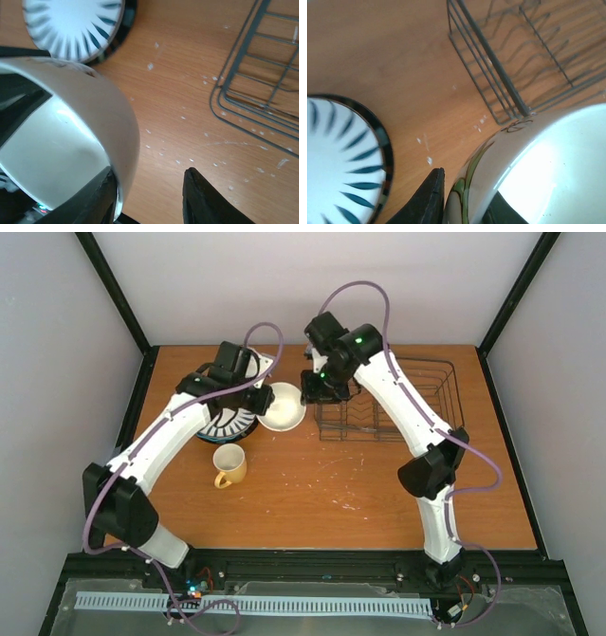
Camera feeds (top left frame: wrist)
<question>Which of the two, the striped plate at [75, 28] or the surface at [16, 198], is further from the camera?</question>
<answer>The surface at [16, 198]</answer>
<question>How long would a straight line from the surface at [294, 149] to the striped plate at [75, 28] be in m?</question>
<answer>Approx. 0.404 m</answer>
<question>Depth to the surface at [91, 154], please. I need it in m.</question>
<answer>Approx. 0.166 m</answer>
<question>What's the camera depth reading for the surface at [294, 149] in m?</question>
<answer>Approx. 0.275 m</answer>
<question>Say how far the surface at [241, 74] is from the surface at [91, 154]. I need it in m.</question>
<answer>Approx. 0.249 m</answer>
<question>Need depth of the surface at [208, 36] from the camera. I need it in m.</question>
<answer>Approx. 0.292 m</answer>
